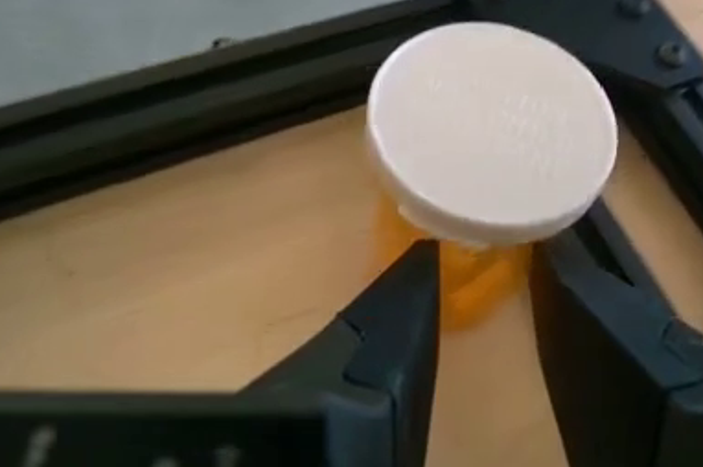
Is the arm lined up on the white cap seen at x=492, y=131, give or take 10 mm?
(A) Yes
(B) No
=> B
